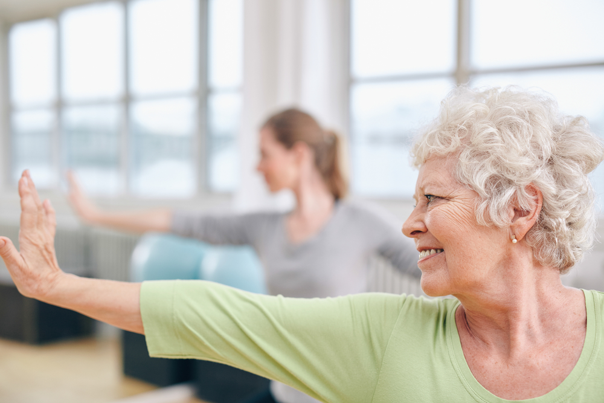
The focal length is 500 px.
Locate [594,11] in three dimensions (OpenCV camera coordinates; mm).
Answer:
(1598, -1037, 2723)

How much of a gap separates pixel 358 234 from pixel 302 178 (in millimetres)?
356

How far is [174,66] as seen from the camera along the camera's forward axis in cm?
321

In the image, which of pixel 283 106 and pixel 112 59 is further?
pixel 283 106

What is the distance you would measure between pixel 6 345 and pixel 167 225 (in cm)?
69

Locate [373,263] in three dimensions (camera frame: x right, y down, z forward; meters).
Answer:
(0.43, 0.37, 2.99)

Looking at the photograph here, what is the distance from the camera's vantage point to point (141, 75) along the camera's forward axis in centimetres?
260

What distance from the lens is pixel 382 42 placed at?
11.2ft

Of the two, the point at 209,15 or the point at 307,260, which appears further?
the point at 209,15

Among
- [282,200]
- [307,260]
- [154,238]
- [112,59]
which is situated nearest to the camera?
[307,260]

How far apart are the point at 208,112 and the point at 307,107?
1006 mm

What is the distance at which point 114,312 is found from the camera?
94cm

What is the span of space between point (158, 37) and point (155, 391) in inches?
73.1

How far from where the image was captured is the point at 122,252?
2.56 meters

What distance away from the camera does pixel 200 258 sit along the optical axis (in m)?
2.90

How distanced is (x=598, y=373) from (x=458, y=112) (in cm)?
51

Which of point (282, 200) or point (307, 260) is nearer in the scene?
point (307, 260)

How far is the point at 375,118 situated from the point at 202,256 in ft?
5.06

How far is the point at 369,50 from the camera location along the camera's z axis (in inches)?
137

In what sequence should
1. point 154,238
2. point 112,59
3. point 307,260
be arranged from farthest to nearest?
point 154,238, point 112,59, point 307,260

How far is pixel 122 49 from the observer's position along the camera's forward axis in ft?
7.10

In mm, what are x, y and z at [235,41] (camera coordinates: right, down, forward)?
(-479, -1149, 3572)

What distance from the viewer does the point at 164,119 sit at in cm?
358
